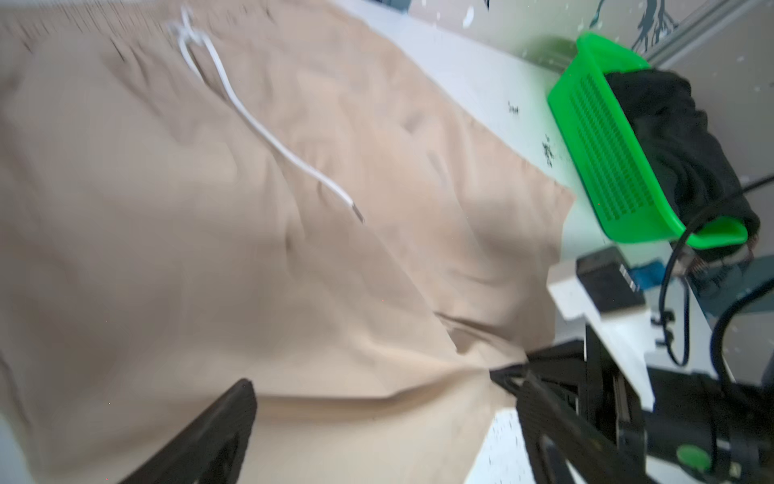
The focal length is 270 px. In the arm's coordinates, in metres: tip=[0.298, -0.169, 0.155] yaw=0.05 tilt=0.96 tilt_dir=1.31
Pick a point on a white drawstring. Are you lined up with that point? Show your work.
White drawstring: pixel (189, 34)
Where the gripper would land if lowered vertically: (309, 380)
Offset right in the picture ≈ -0.153 m
Offset up in the picture ≈ 0.298 m
Picture right, in the arm's axes = (cos(yaw), sin(yaw)) = (cos(0.05), sin(0.05)) = (0.999, 0.050)
Picture up, in the arm's axes = (-sin(yaw), cos(yaw)) = (-0.050, 0.999)
Move = offset right × picture right + offset up × picture up = -0.153 × (0.999, 0.050) + 0.298 × (-0.050, 0.999) = (-0.168, 0.290) m
Goal = tip + move = (0.298, -0.169) + (-0.168, 0.290) = (0.130, 0.121) m
Length of the move = √((-0.168)² + 0.290²) = 0.335 m
Lined up (within 0.02 m)? 0.335 ≥ 0.02, so no
